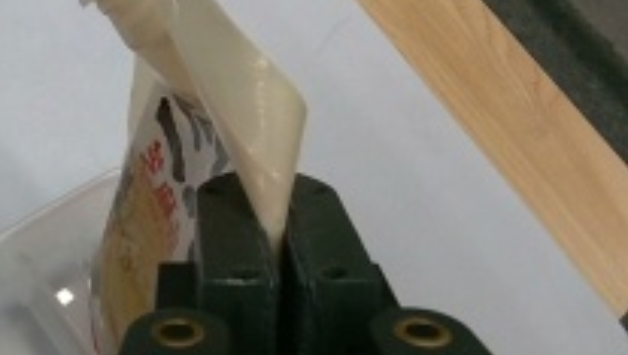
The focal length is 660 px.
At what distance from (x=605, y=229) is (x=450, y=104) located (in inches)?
4.08

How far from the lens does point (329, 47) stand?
0.33 metres

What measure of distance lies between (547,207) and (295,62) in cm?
15.5

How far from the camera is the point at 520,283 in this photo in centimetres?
31.9

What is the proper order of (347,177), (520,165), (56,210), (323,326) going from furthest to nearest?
(520,165) → (347,177) → (56,210) → (323,326)

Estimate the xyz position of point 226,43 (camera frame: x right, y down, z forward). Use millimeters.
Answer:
(-13, -19, 93)

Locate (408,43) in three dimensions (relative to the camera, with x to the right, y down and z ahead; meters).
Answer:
(0.049, -0.072, 0.370)

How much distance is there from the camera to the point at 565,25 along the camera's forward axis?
133.3 centimetres

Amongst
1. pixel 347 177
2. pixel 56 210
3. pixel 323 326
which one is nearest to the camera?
pixel 323 326

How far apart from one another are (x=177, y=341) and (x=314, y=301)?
0.02 meters

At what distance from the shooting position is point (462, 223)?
31.9 cm

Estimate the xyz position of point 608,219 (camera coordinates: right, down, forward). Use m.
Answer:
(0.153, 0.023, 0.378)

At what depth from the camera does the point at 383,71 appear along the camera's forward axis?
1.088 feet

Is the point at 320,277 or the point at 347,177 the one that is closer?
the point at 320,277

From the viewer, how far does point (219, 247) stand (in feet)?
0.28

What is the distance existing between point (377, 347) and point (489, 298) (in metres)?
0.25

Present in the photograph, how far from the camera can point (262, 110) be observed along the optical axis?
0.306 ft

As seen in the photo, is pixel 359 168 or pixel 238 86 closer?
pixel 238 86

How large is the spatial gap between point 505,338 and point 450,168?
0.263ft

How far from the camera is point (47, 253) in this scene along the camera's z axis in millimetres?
221

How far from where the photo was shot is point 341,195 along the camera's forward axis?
0.30 metres

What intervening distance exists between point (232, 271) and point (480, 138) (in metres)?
0.30

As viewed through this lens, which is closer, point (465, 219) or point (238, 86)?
point (238, 86)
